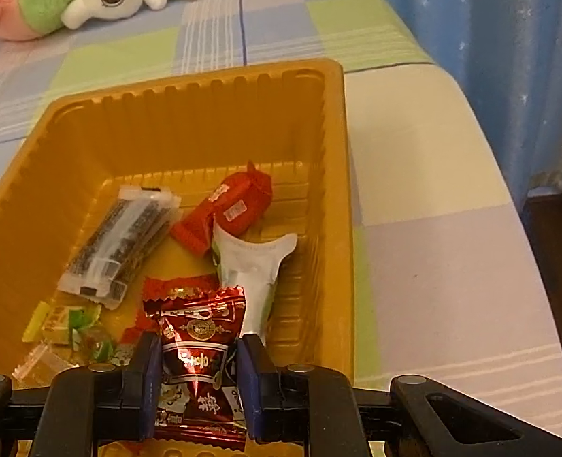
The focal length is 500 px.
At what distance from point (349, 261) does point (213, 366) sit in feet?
0.285

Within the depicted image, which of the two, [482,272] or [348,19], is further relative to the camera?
[348,19]

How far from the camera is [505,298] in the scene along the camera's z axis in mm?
253

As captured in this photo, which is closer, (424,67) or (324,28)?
(424,67)

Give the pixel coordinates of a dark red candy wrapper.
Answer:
(200, 353)

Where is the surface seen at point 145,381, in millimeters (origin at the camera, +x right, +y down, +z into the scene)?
(-27, 31, 97)

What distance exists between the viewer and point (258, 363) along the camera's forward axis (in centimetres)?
11.3

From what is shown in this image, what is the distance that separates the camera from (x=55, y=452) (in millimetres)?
62

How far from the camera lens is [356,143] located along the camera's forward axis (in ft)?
1.173

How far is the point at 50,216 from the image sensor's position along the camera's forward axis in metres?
0.315

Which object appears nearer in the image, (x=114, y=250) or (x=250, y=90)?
(x=114, y=250)

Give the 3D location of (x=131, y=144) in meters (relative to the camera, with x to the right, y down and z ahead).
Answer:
(-0.107, -0.062, 0.356)

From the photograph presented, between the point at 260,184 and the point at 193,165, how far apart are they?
0.285ft

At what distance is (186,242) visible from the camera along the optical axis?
30.4 cm

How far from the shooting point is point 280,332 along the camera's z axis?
26.0 cm

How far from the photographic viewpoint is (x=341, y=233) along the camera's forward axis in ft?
0.706

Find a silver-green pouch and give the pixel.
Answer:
(251, 270)

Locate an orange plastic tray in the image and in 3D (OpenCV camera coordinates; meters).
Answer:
(10, 222), at (-0.163, -0.004, 0.279)

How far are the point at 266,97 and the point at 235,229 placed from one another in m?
0.095
